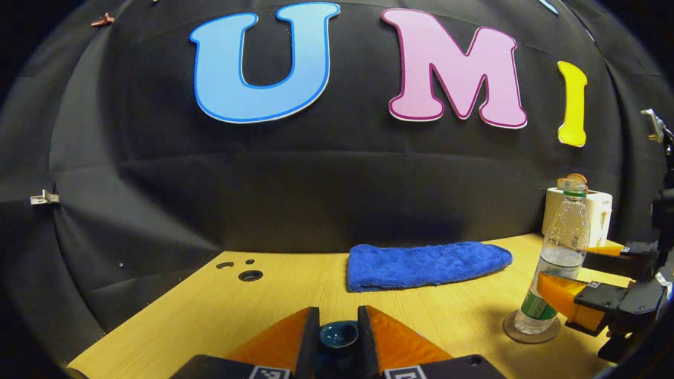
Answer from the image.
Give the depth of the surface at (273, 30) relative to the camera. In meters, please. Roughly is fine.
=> The camera is 0.37 meters from the surface at (273, 30).
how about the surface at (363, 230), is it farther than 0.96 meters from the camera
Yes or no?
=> no
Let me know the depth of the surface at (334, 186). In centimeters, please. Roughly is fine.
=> 48 centimeters or so.
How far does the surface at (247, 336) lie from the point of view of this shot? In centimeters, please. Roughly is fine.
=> 25 centimeters from the camera.
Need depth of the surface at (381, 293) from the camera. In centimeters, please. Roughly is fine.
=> That's 37 centimeters.
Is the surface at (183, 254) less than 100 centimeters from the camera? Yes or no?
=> yes
